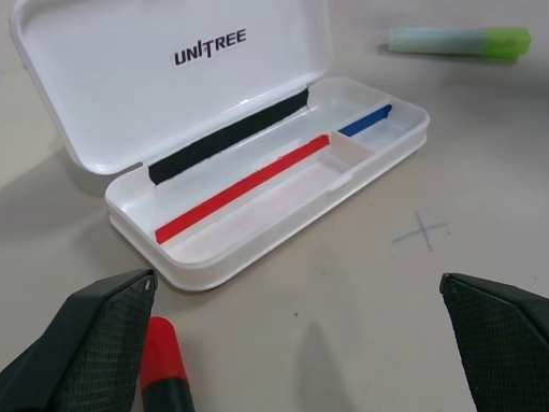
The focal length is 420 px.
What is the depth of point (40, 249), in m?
0.211
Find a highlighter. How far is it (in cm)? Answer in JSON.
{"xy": [460, 42], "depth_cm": 32.5}
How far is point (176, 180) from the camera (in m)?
0.241
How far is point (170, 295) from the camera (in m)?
0.190
